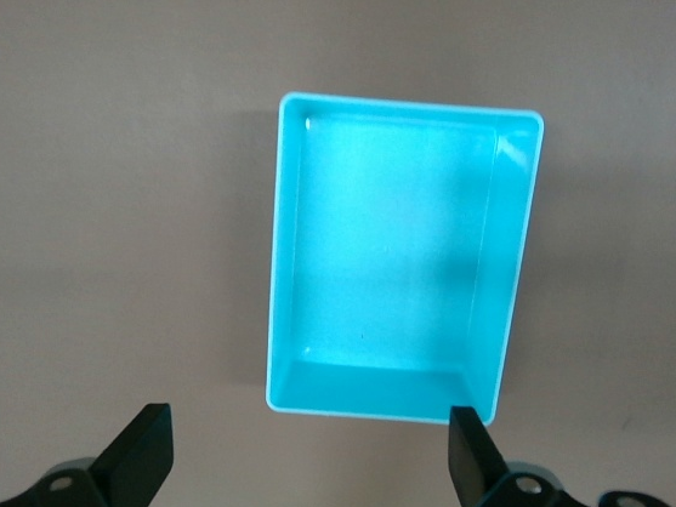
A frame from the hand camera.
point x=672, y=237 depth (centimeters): 55
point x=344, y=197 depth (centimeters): 54
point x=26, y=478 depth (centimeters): 63
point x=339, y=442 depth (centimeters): 62
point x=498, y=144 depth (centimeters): 53
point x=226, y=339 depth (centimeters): 59
